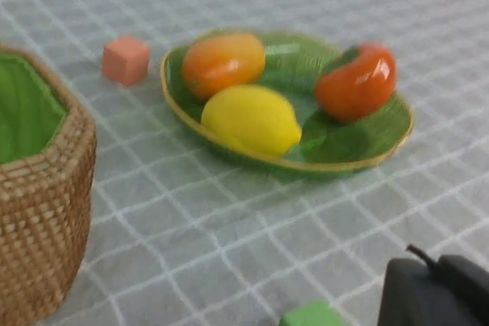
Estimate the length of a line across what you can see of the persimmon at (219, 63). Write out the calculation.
Real size ≈ 9.2 cm
Edge pixels: (182, 77), (263, 47)
Apparent size = √((263 - 182)² + (77 - 47)²) = 86 px
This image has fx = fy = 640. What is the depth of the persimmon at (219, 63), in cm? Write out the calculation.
Depth = focal length × real size / apparent size = 640 × 9.2 / 86 = 68.5 cm
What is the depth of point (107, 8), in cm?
83.4
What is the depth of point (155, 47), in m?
0.757
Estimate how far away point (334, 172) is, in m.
0.555
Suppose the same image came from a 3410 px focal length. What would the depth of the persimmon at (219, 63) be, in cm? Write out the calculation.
Depth = focal length × real size / apparent size = 3410 × 9.2 / 86 = 364.8 cm
